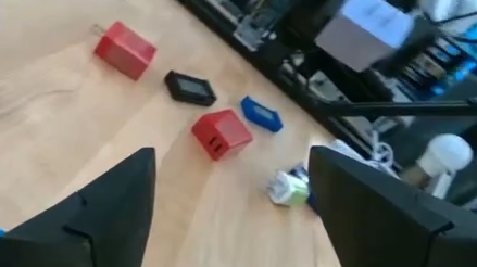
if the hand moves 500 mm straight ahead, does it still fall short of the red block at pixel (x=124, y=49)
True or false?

false

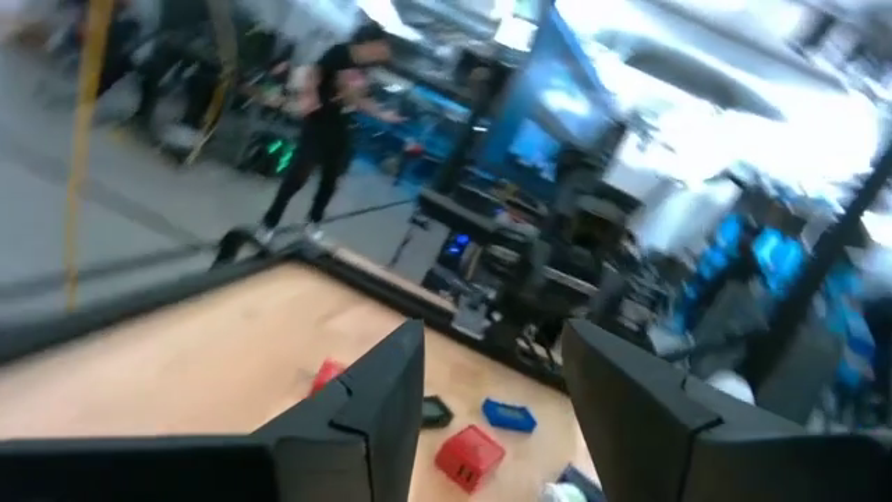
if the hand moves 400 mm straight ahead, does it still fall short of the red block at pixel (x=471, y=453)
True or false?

false

